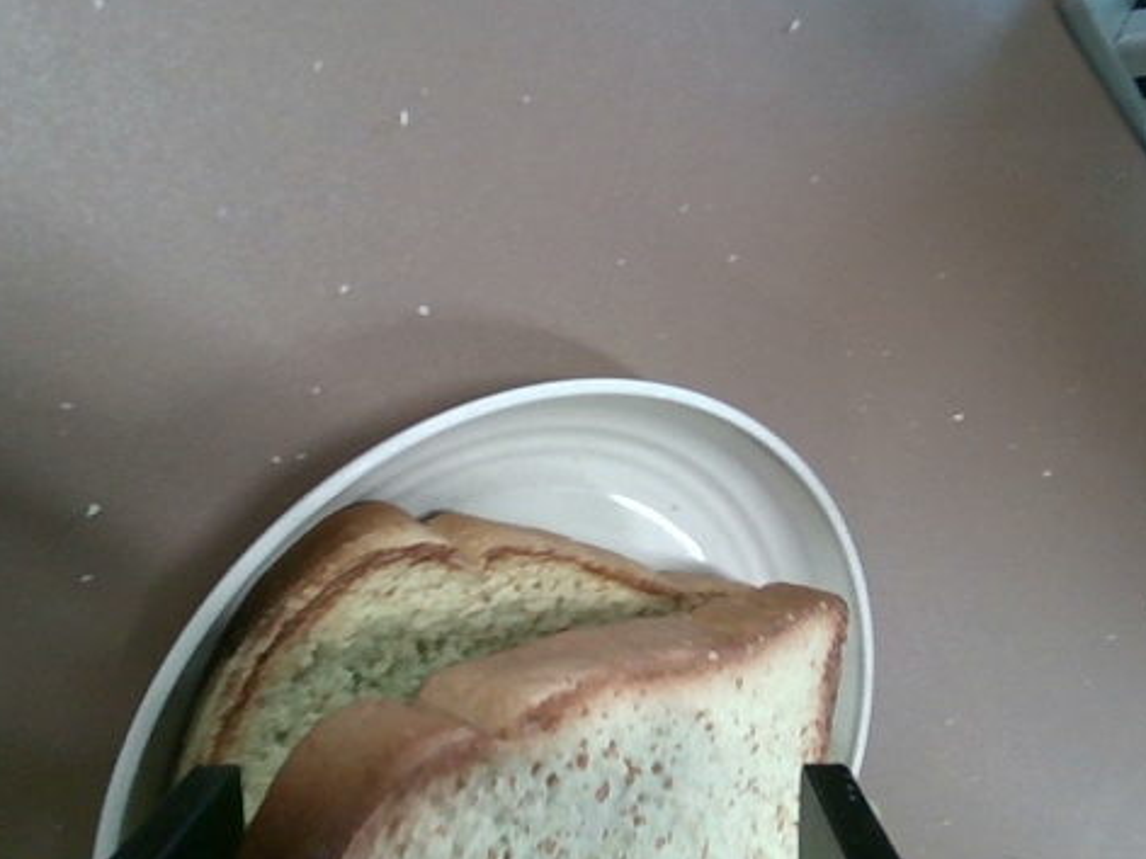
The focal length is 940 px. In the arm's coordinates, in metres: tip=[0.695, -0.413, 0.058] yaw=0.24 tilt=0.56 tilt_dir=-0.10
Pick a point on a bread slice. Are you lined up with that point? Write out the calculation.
Bread slice: pixel (389, 598)
Going straight down, the gripper lands at: (524, 783)
Error right in the image ≈ -0.008 m
Error up in the image ≈ 0.022 m
Image right, in the arm's axes = (cos(yaw), sin(yaw)) = (cos(0.24), sin(0.24)) = (0.971, 0.238)
Image up, in the arm's axes = (-sin(yaw), cos(yaw)) = (-0.238, 0.971)
Move = error right × image right + error up × image up = -0.008 × (0.971, 0.238) + 0.022 × (-0.238, 0.971) = (-0.013, 0.019) m
Goal = tip + move = (0.695, -0.413) + (-0.013, 0.019) = (0.682, -0.394) m
Distance to move = √((-0.013)² + 0.019²) = 0.023 m
Lined up (within 0.02 m)? 0.023 ≥ 0.02, so no
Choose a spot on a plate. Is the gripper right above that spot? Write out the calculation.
Plate: pixel (654, 471)
Going straight down, the gripper lands at: (524, 783)
Error right in the image ≈ 0.066 m
Error up in the image ≈ 0.030 m
Image right, in the arm's axes = (cos(yaw), sin(yaw)) = (cos(0.24), sin(0.24)) = (0.971, 0.238)
Image up, in the arm's axes = (-sin(yaw), cos(yaw)) = (-0.238, 0.971)
Move = error right × image right + error up × image up = 0.066 × (0.971, 0.238) + 0.030 × (-0.238, 0.971) = (0.057, 0.045) m
Goal = tip + move = (0.695, -0.413) + (0.057, 0.045) = (0.752, -0.368) m
Distance to move = √(0.057² + 0.045²) = 0.073 m
Lined up (within 0.02 m)? 0.073 ≥ 0.02, so no
